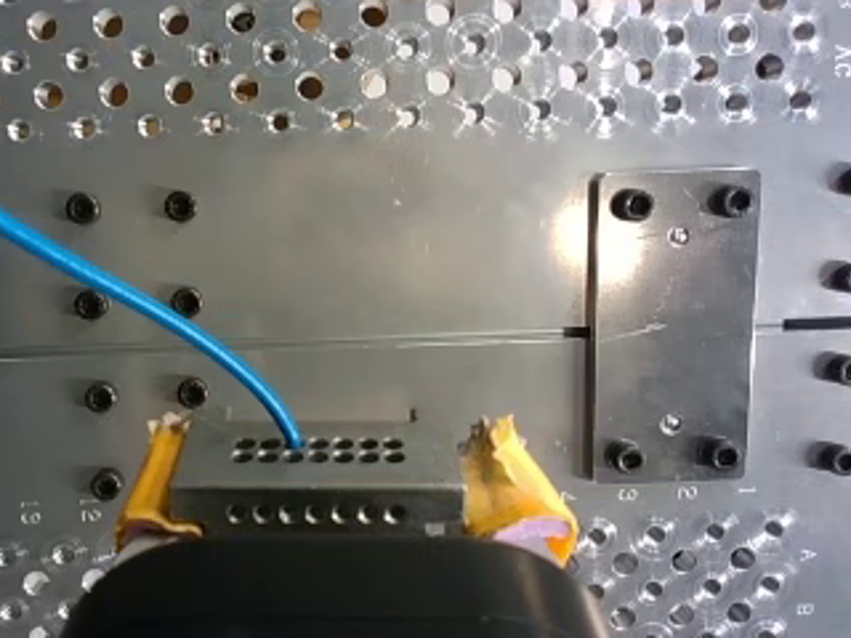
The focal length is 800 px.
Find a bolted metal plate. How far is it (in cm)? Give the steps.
Location: (674, 253)
Edges: (675, 174), (675, 479)
Size in the image = 479 - 174 = 305 px
True size ≈ 9.8 cm
Distance = focal length × true size / size in the image = 800 × 9.8 / 305 = 25.7 cm
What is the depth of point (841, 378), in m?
0.258
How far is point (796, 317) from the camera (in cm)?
25.9
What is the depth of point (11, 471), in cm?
26.7
